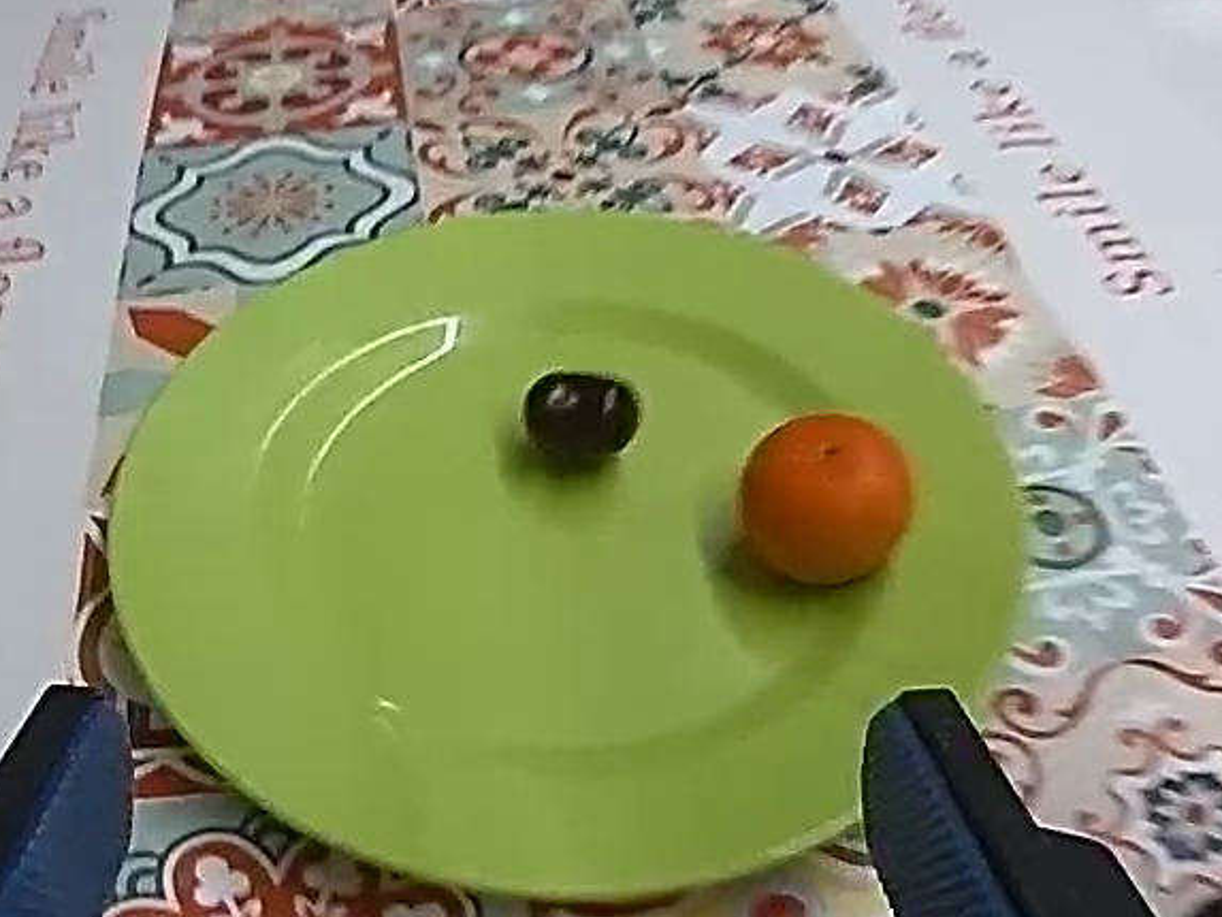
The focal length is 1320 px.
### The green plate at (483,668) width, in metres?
around 0.213 m

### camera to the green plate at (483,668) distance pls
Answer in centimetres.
around 28.8 cm

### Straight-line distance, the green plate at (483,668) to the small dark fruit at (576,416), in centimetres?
around 6.8 cm

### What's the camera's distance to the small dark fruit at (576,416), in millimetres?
around 320 mm

